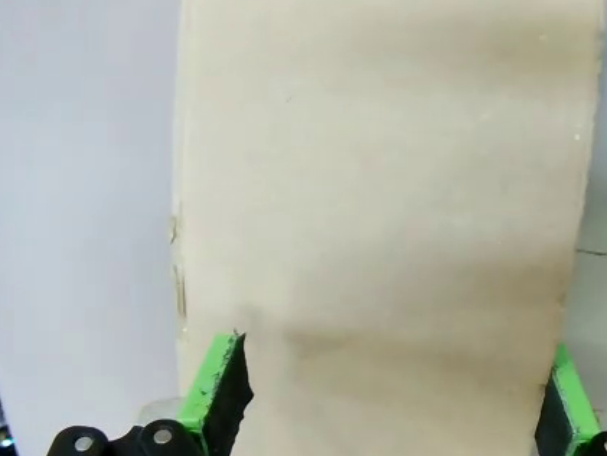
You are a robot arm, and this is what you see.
Operator: How far is the spot at pixel column 214, row 31 from where the picture was taken?
Robot: 0.144 m
Operator: How far is the spot at pixel column 286, row 179 from where the picture was taken?
Robot: 0.142 m
Operator: How far is the spot at pixel column 149, row 158 from where the picture was taken?
Robot: 0.311 m
Operator: How far is the spot at pixel column 495, row 172 from where the picture was taken?
Robot: 0.114 m
Operator: How far is the spot at pixel column 310, row 59 from where the picture was taken?
Robot: 0.131 m
Operator: How far is the spot at pixel column 408, row 44 from where the picture was taken?
Robot: 0.118 m
